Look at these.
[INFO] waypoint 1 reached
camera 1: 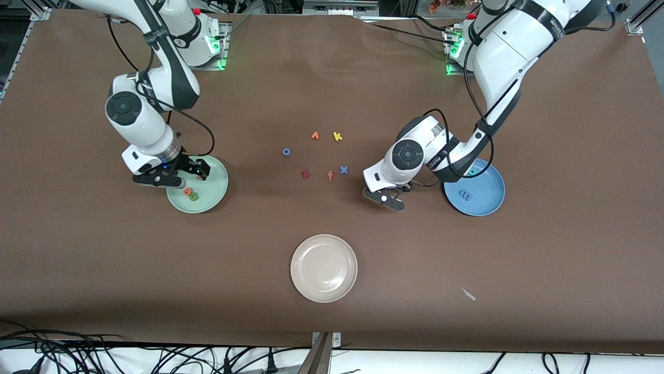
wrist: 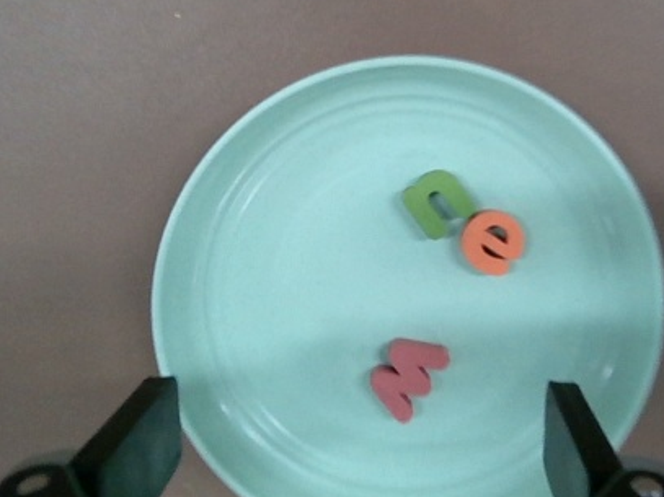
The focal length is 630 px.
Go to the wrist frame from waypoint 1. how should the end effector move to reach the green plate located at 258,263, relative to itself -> 2.0 in left, 0.4 in up and 3.8 in forward.
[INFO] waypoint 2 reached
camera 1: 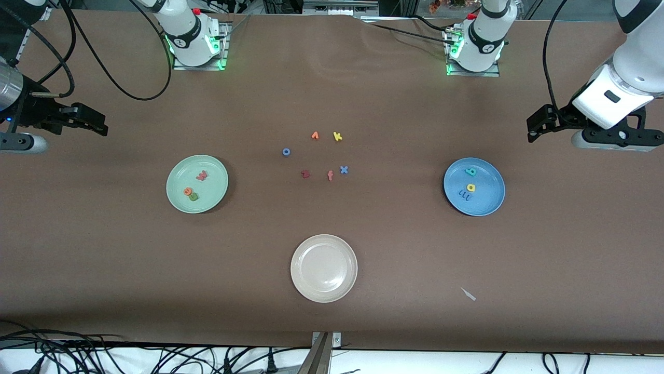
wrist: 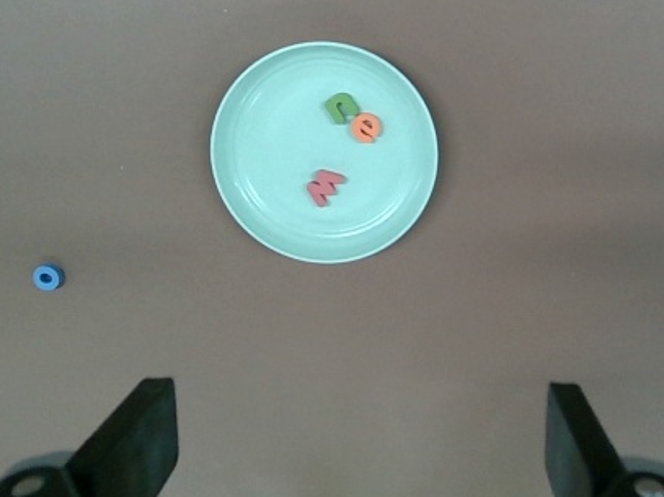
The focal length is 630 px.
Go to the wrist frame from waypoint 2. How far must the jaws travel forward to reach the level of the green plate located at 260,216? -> 16.4 in.
